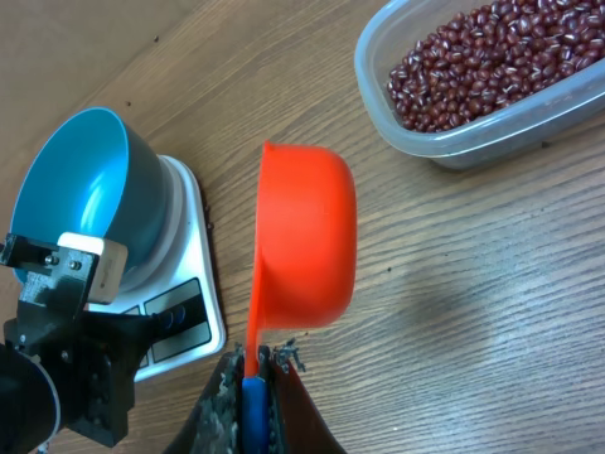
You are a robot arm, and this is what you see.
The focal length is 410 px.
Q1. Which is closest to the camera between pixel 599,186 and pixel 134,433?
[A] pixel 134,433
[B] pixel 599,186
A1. B

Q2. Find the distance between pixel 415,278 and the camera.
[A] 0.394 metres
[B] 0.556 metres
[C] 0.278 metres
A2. C

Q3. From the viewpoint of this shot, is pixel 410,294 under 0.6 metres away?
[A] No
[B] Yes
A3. B

